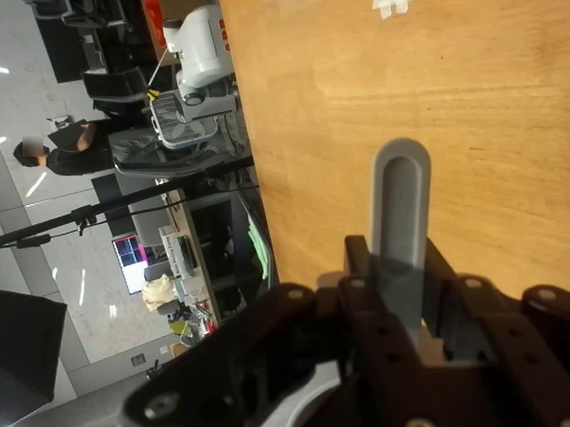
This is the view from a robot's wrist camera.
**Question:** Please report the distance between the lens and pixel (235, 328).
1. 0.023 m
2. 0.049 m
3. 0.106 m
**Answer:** 3. 0.106 m

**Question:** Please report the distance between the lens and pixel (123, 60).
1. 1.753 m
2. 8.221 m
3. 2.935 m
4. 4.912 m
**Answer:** 4. 4.912 m

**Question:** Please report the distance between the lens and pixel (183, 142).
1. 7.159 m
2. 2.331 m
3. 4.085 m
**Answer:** 3. 4.085 m

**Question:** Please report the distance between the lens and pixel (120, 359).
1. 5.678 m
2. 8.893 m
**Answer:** 1. 5.678 m

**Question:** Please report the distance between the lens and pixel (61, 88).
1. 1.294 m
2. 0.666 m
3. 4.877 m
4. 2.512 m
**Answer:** 3. 4.877 m

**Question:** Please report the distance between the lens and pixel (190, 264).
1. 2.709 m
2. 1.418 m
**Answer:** 1. 2.709 m

